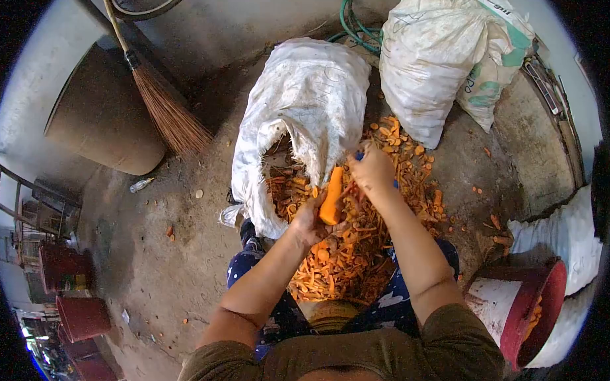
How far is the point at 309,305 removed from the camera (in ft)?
2.596

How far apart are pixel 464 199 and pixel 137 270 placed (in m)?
1.986

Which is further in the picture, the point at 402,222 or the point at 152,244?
the point at 152,244

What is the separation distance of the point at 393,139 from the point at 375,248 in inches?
21.19

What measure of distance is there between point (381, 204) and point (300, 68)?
2.384 feet

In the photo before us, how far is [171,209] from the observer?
3.232ft

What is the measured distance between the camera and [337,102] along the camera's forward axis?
794mm

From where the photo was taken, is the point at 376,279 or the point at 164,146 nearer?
the point at 376,279

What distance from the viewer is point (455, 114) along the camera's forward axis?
914mm

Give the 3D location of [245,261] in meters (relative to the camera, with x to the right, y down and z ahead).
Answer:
(-0.133, 0.158, 0.423)

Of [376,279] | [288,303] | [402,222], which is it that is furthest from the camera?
[376,279]

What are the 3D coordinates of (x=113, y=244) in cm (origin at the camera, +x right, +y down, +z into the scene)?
(-146.6, 41.3, 98.4)

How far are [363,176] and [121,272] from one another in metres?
1.689

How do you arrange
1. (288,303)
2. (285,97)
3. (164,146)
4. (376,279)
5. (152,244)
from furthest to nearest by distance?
(164,146) → (152,244) → (285,97) → (376,279) → (288,303)

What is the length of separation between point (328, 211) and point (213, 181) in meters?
0.816

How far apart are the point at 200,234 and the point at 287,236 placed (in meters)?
0.777

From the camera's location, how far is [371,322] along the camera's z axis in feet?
1.252

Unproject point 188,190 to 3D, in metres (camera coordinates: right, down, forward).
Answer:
(-0.640, 0.002, 0.992)

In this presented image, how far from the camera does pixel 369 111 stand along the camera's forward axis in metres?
0.978

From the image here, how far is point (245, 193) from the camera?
879mm

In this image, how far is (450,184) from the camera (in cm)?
82.9

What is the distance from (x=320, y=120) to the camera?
81.4 centimetres
